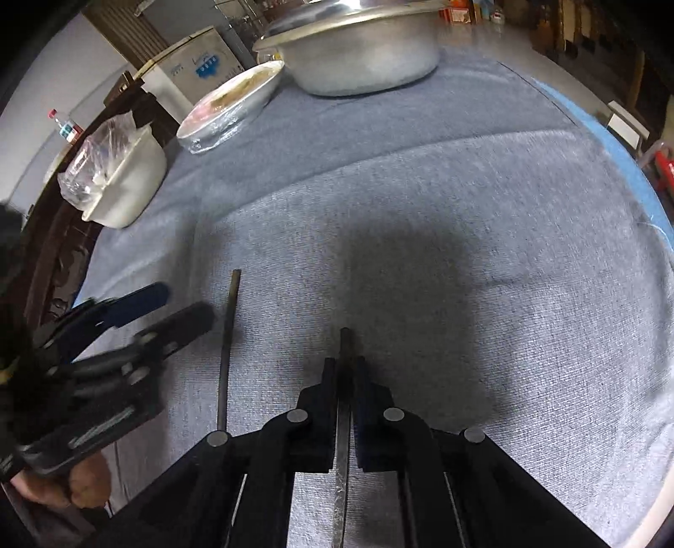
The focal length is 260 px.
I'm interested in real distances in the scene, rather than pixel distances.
Straight-line distance, point (x=394, y=148) to point (x=234, y=178): 154 millimetres.
The front-to-back separation from point (x=381, y=192) back to point (x=234, y=178) is 61 millimetres.
Point (x=288, y=267) and point (x=381, y=192) sit about 78 millimetres from each other.
Measured in 3D, the distance from point (x=240, y=428) to point (x=431, y=89) is 332 millimetres.
Between point (x=394, y=148) and point (x=240, y=428), the greater distance from the camera belongs to point (x=394, y=148).
The range from the camera to point (x=288, y=267) is 162 millimetres.
